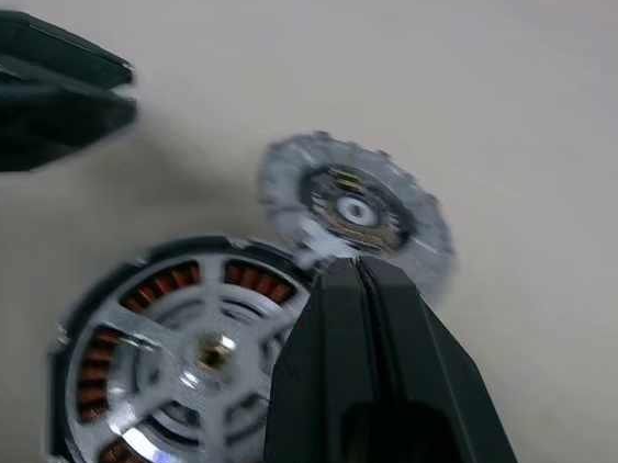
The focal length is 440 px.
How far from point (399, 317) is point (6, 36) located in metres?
0.123

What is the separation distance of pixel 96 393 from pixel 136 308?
0.090ft

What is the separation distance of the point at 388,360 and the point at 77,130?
3.56 inches

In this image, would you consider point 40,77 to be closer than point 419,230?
Yes

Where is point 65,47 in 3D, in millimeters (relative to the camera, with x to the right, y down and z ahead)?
(-69, -52, 120)

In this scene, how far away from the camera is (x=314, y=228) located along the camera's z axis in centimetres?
16.5

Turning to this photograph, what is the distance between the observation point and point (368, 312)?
0.074 meters

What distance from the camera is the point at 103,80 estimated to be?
0.414 ft

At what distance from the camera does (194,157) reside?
21.7cm

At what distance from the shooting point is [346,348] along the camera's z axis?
0.215ft

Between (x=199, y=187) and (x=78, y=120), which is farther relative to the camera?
(x=199, y=187)

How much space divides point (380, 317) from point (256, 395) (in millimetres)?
72

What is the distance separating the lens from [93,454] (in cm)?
11.1

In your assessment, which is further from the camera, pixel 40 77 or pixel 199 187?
pixel 199 187

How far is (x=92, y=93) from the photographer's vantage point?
103 millimetres

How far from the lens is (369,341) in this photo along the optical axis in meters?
0.069

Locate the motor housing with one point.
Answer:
(178,365)

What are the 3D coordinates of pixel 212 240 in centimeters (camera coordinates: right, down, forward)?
(-3.4, 0.3, 15.4)
